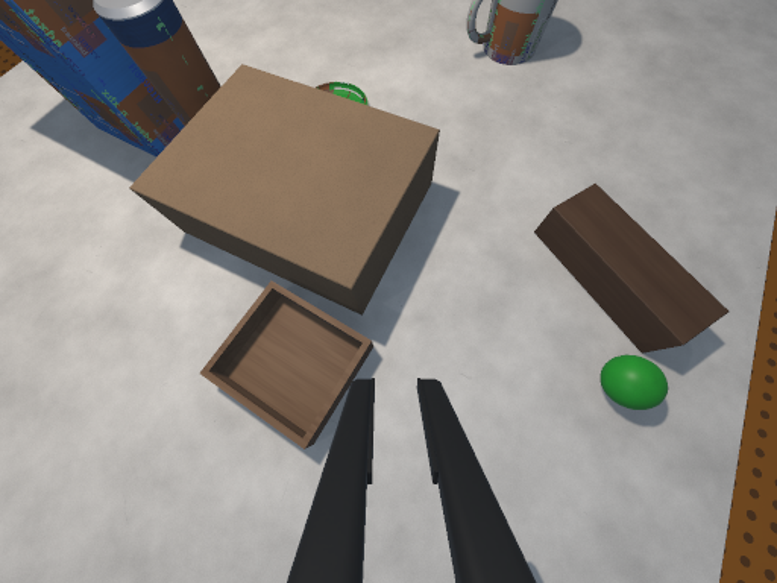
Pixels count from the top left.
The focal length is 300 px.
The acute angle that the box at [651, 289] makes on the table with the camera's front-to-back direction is 26 degrees.
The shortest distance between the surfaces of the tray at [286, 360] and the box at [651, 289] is 19 cm.
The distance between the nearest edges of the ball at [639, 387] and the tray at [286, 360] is 18 cm.
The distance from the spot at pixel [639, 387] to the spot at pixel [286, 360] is 26 cm.
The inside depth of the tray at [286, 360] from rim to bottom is 2 cm.
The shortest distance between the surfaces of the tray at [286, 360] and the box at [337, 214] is 1 cm.
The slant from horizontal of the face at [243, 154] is 0 degrees.
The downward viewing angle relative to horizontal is 70 degrees.
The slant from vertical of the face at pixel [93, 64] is 0 degrees.
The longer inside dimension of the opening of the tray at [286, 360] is 9 cm.
